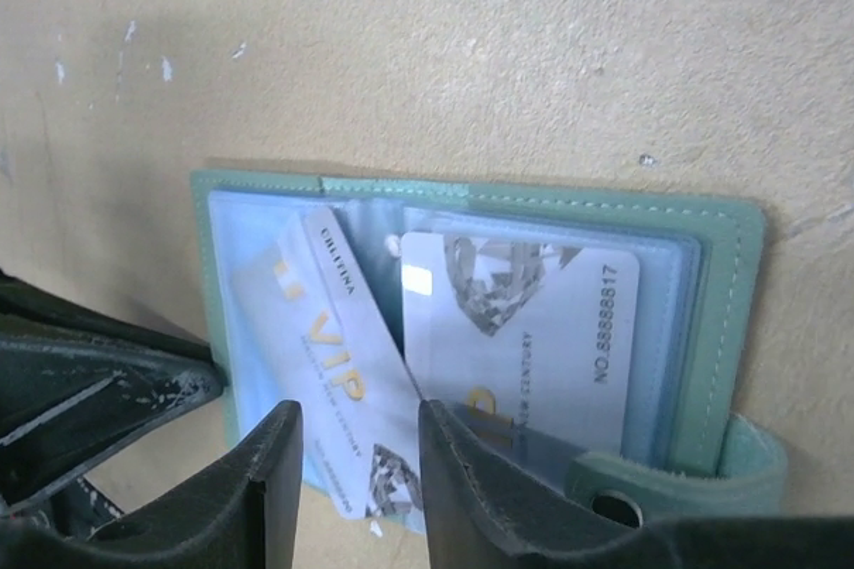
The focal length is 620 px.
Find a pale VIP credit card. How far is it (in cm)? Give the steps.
Pixel: (518, 307)
Opposite edges: (406, 332), (629, 352)
Size in the image = sqrt((629 - 406)**2 + (352 - 332)**2) = 224 px
True size ~ 5.3 cm
Depth = focal length * true size / size in the image = 620 * 5.3 / 224 = 14.7 cm
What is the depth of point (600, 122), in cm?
11.9
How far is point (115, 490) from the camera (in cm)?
34.0
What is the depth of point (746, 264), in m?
0.110
